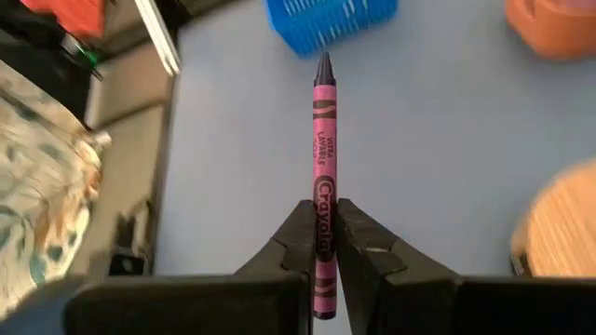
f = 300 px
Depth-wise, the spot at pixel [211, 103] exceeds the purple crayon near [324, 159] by 31 cm.
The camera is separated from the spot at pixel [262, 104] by 37 cm.
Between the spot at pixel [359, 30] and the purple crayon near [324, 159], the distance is 32 cm.
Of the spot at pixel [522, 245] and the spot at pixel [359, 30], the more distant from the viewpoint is the spot at pixel [359, 30].
